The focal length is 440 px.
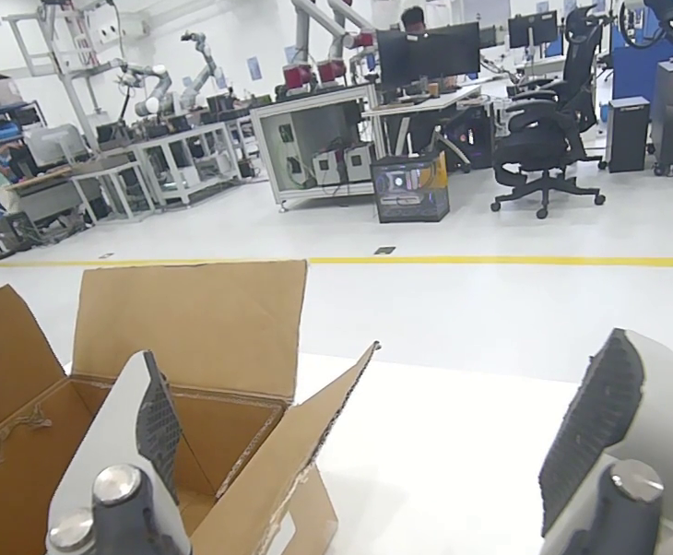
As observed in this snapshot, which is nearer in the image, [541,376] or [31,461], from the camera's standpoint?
[31,461]

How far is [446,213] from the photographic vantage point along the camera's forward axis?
3.19 metres

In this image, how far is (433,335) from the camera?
1.83 meters

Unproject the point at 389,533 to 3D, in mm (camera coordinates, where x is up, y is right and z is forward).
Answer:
(-248, 45, 396)

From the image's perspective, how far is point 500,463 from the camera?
0.44 m

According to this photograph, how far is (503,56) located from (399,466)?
538.0cm

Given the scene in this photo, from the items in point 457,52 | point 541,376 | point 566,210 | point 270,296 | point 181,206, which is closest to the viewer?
point 270,296

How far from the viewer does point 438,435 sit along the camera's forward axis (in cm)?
49.5

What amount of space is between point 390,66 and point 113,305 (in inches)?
125.50

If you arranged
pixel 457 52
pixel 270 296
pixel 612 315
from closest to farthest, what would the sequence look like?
1. pixel 270 296
2. pixel 612 315
3. pixel 457 52

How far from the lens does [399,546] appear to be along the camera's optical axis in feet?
1.25

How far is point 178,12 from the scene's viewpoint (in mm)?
7206

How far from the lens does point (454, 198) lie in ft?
11.39

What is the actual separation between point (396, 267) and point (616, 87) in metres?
2.88

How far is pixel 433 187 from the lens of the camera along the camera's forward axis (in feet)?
10.09

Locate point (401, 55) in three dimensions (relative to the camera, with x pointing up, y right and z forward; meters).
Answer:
(1.554, 0.430, 3.282)

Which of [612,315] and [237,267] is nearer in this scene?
[237,267]

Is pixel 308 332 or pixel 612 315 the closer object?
pixel 612 315

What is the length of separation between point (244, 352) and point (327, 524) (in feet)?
0.61

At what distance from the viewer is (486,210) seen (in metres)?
3.09

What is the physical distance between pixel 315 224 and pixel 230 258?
72.0 centimetres

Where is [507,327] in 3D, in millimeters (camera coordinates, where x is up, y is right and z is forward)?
(-206, 676, 1756)

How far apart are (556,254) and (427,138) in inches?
64.78
